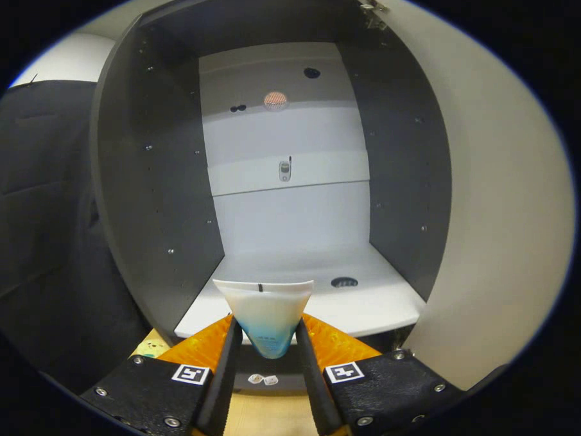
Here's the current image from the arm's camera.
Operator: For the log: distance between the white bottom shelf located at [355, 307] and the pale rail located at [249, 179]?
Robot: around 0.339 meters
Operator: At what distance from the camera does the small round dark fitting located at [344, 282] appear?
Robot: around 0.322 meters
Operator: Find the distance between the white bottom shelf located at [355, 307] and the camera.
Robot: around 0.256 meters
